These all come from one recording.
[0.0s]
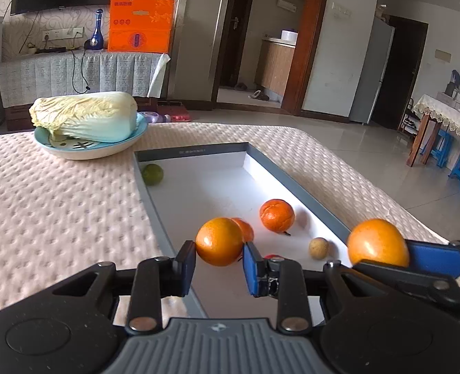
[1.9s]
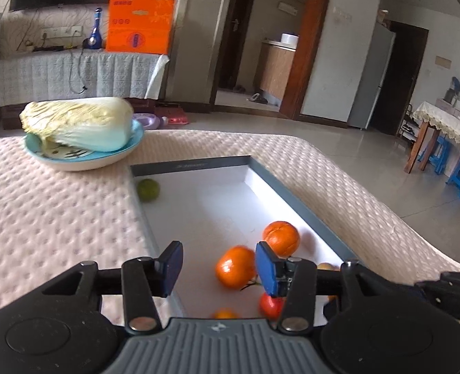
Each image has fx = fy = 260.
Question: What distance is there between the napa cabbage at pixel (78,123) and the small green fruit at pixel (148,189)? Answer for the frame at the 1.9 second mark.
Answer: Taking depth into account, the napa cabbage at pixel (78,123) and the small green fruit at pixel (148,189) are 159 millimeters apart.

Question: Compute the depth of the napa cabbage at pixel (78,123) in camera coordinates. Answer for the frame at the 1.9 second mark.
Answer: Seen from the camera, the napa cabbage at pixel (78,123) lies at a depth of 320 millimeters.

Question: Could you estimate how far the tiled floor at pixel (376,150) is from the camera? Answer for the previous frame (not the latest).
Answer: In camera coordinates, the tiled floor at pixel (376,150) has a depth of 2408 millimeters.

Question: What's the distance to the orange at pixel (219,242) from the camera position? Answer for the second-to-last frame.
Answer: The z-distance from the camera to the orange at pixel (219,242) is 147 millimeters.

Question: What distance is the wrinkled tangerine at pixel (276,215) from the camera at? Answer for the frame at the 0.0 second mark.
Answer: The camera's distance to the wrinkled tangerine at pixel (276,215) comes out to 272 millimeters.

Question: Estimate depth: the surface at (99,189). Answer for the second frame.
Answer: The camera is separated from the surface at (99,189) by 303 millimeters.

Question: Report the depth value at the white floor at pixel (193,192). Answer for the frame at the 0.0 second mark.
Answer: Seen from the camera, the white floor at pixel (193,192) lies at a depth of 326 millimeters.

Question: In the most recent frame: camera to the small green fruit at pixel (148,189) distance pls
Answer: The small green fruit at pixel (148,189) sits 294 millimeters from the camera.

